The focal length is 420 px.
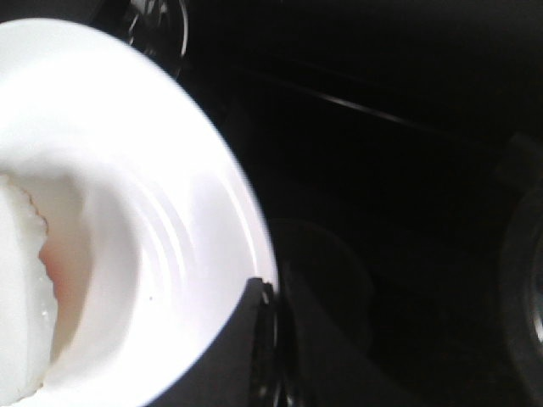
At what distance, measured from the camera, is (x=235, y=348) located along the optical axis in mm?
78

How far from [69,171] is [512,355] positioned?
22.1cm

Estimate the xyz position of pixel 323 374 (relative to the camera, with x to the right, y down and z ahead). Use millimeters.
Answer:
(9, 30, 69)

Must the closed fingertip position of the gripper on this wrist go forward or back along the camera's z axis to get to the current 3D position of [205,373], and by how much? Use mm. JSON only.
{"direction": "back", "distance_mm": 46}

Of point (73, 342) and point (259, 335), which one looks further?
point (73, 342)

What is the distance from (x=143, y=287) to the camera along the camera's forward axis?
142 millimetres

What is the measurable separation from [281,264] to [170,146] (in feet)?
0.499

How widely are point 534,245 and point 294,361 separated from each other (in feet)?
0.614

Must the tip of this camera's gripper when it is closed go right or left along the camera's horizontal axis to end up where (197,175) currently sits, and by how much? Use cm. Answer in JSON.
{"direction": "left", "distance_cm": 2.5}

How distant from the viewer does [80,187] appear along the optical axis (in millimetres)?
147

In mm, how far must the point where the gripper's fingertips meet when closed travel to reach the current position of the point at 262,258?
15

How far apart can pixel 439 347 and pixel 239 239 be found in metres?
0.162

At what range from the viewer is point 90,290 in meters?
0.146

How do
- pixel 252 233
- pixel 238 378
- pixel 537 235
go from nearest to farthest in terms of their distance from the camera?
1. pixel 238 378
2. pixel 252 233
3. pixel 537 235

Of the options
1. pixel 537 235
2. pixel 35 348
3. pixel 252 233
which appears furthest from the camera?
pixel 537 235

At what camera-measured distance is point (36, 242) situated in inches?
5.71

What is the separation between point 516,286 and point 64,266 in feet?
0.684

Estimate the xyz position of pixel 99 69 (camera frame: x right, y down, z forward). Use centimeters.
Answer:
(-5.3, -3.9, 13.2)

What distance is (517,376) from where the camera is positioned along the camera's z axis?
0.690 ft

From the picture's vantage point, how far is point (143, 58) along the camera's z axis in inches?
5.00

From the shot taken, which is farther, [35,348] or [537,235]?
[537,235]

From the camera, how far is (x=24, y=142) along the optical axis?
0.148m

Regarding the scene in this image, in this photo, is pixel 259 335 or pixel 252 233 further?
pixel 252 233

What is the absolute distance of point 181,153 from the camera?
132mm

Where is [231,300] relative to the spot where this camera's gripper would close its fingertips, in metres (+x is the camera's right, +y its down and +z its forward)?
(-0.014, 0.000, 0.010)

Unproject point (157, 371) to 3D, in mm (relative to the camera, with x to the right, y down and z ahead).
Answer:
(-36, 58, 137)

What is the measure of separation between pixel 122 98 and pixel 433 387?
0.210m
